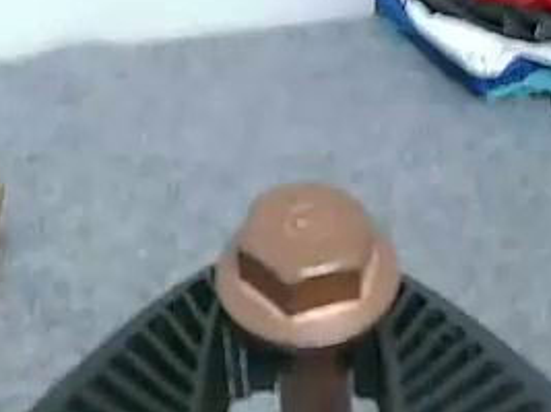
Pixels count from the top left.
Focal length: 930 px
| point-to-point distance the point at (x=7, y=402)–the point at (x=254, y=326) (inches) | 11.4 |
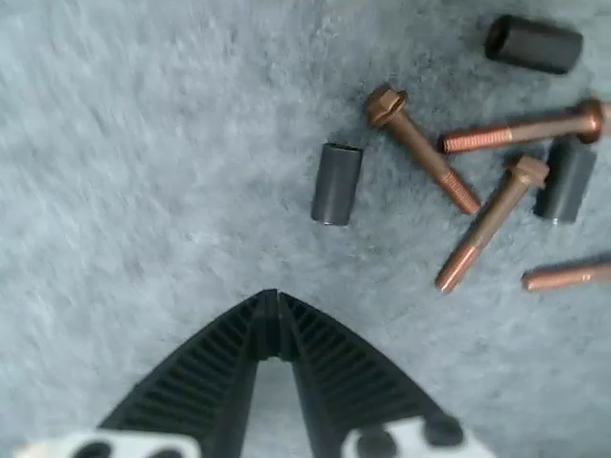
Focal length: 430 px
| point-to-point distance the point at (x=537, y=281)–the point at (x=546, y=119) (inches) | 3.2 |
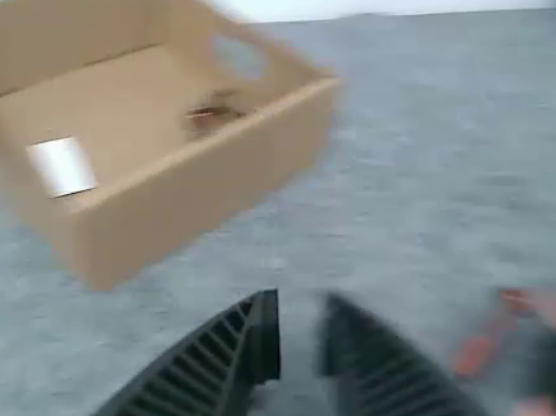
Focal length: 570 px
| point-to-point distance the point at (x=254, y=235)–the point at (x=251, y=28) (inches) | 6.0 |
